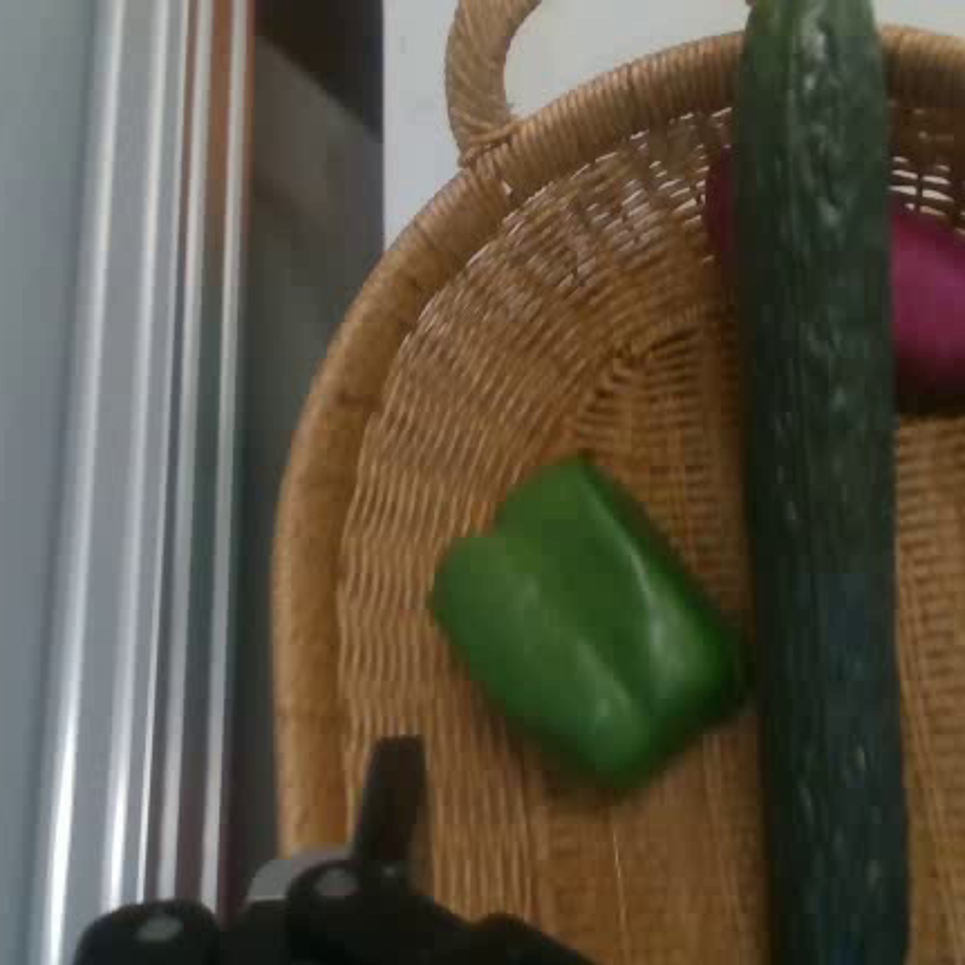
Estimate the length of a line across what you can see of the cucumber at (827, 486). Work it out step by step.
True size: about 3.5 cm
Edge pixels: (746, 489), (894, 484)
Apparent size = sqrt((894 - 746)^2 + (489 - 484)^2) = 148 px
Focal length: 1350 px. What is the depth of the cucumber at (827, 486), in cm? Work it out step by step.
Distance = focal length * true size / apparent size = 1350 * 3.5 / 148 = 31.9 cm
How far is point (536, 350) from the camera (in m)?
0.433
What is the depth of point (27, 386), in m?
0.608
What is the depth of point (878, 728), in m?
0.326
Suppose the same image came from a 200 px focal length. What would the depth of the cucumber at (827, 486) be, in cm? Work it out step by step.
Distance = focal length * true size / apparent size = 200 * 3.5 / 148 = 4.7 cm
